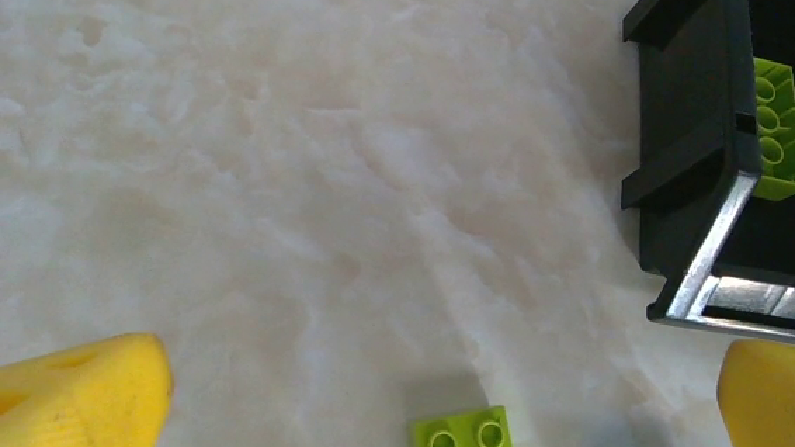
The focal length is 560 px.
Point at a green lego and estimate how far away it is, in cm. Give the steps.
Location: (780, 132)
Edge pixels: (780, 63), (780, 200)
Size in pixels = 200 − 63 = 137 px
Actual size ≈ 6.6 cm
Depth = focal length × actual size ÷ size in pixels = 560 × 6.6 ÷ 137 = 27.0 cm
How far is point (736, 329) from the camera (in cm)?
20.7
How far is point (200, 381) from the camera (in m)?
0.19
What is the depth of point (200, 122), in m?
0.22
